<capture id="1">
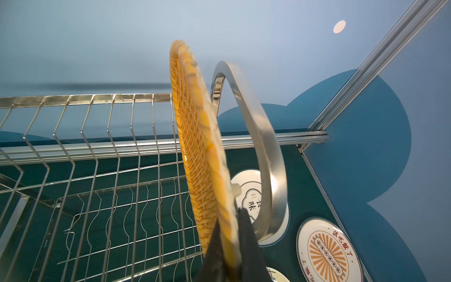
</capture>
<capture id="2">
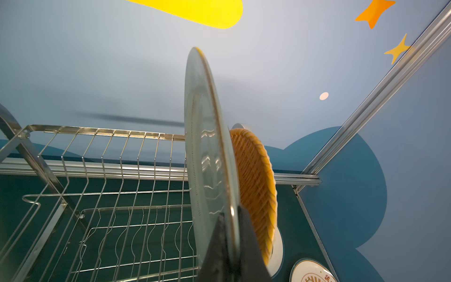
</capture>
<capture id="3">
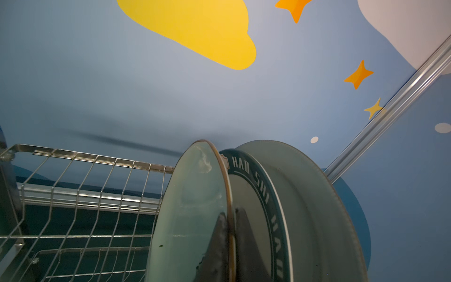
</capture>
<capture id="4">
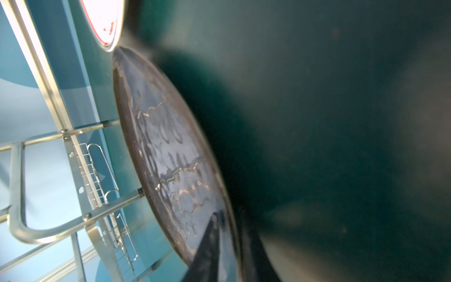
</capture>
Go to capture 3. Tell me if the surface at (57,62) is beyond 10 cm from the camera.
Yes.
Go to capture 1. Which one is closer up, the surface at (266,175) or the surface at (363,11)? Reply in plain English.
Of the two, the surface at (266,175) and the surface at (363,11), the one nearest the camera is the surface at (266,175).
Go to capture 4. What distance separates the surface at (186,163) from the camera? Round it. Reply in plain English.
The surface at (186,163) sits 11 cm from the camera.
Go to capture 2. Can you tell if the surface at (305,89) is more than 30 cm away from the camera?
Yes.
